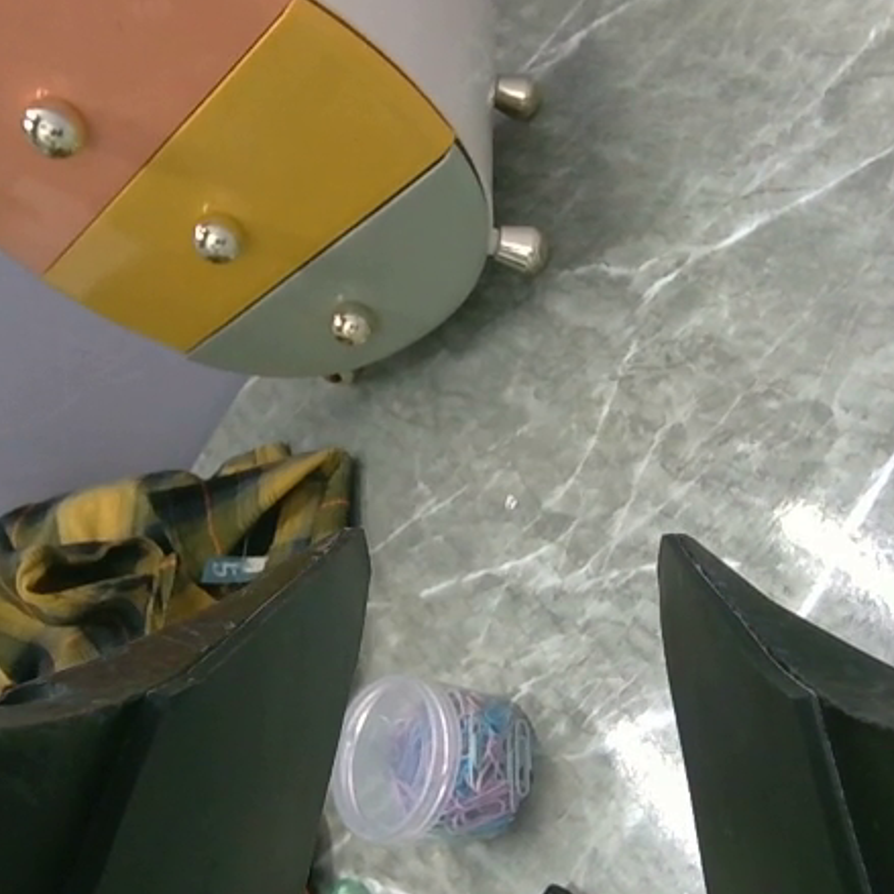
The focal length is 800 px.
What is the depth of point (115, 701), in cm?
7.1
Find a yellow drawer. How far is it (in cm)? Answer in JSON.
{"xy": [314, 131], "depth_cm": 32.1}
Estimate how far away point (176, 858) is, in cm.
7.4
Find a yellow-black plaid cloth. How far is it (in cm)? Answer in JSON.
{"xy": [88, 569], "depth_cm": 43.8}
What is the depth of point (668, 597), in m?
0.137
